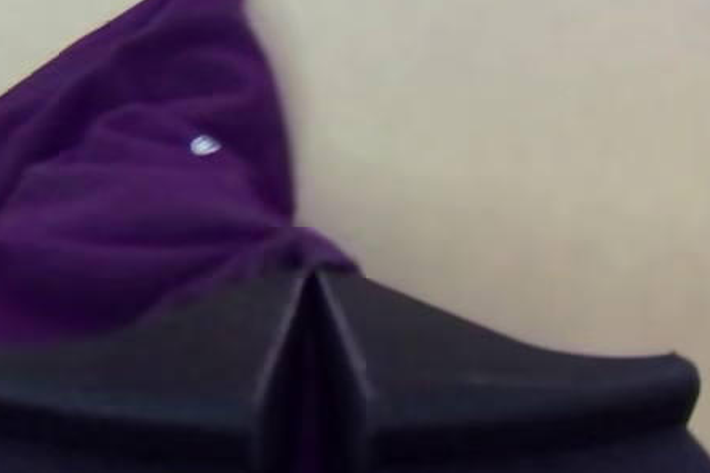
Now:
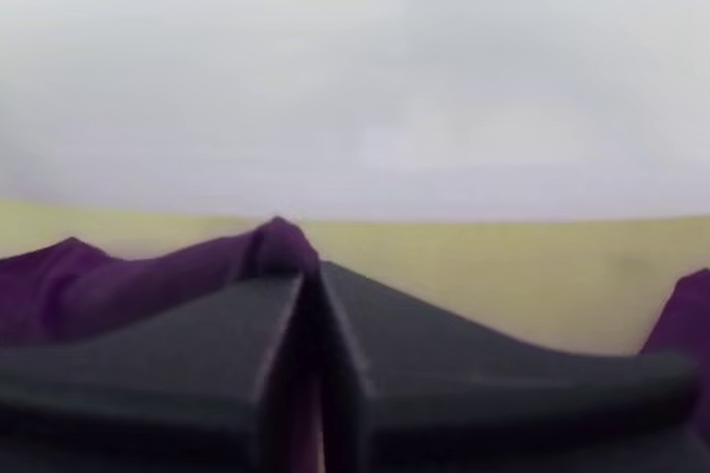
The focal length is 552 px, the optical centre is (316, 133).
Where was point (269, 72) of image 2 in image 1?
out of view
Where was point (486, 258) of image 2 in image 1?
out of view
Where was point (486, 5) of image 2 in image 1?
out of view
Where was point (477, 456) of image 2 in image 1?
on the gripper
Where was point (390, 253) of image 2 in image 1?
out of view
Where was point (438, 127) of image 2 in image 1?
out of view
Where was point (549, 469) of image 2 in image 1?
on the gripper
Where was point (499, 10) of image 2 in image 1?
out of view
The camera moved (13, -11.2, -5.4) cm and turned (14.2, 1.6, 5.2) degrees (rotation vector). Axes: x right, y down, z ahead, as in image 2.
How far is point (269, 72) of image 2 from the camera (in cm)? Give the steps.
Same point in image 1: out of view, so can't triangulate
Depth ~ 47.4 cm
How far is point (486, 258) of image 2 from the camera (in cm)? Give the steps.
Same point in image 1: out of view, so can't triangulate
Depth ~ 36.5 cm
